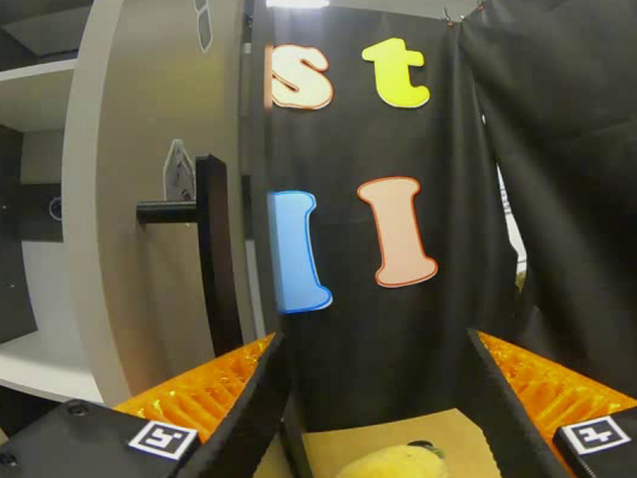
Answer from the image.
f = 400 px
depth from camera for the surface at 48,204
Answer in mm. Leave out the unit.
563
Let me know the depth of the surface at 540,108. Answer in mm. Leave out the unit.
762
I'd like the distance from the camera to the surface at 535,52. Answer in mm. Leave out the unit.
735
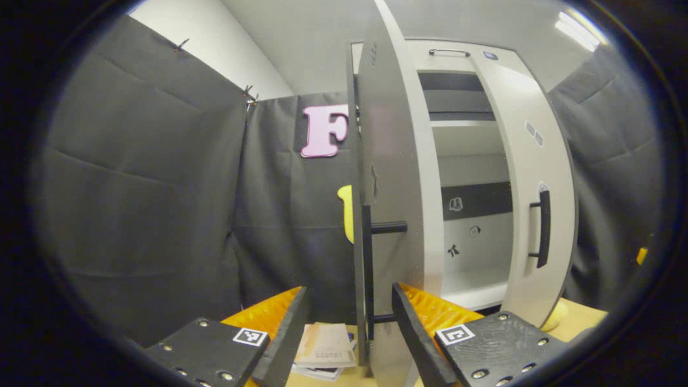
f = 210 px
depth from camera for the surface at 307,46
Answer in mm. Leave out the unit.
1918
Let me know the depth of the surface at 347,24. Answer in mm. Leave out the unit.
1546
I'd like the distance from the camera to the surface at 438,126. Answer in mm. Leave out the unit.
410
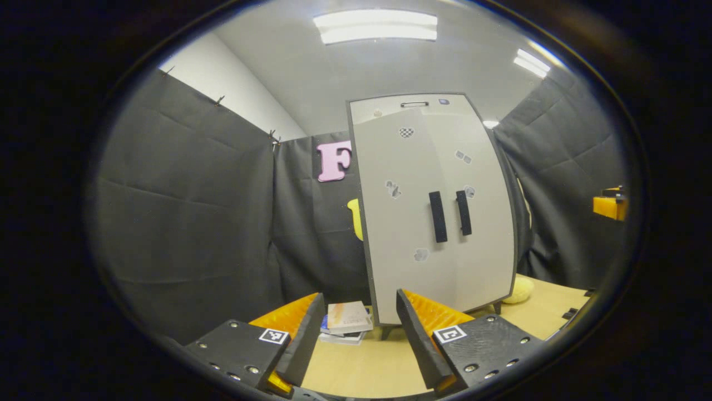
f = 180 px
depth from camera for the surface at 336,311
Answer in mm. Leave out the unit.
757
Let me know the depth of the surface at 347,108. Answer in mm. Leave out the unit.
704
I'd like the distance from the camera to the surface at 397,189. Answer in mm. Leave out the unit.
582
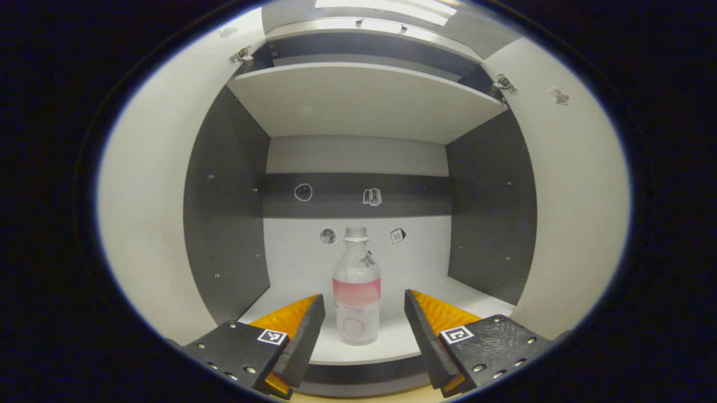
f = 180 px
depth from camera for the surface at 398,258
Answer in mm. Leave out the unit.
447
Let me know the depth of the surface at 226,165. Answer in mm. Leave out the unit.
234
I'd like the distance from the camera to the surface at 282,326. Answer in mm. Leave out the unit.
89
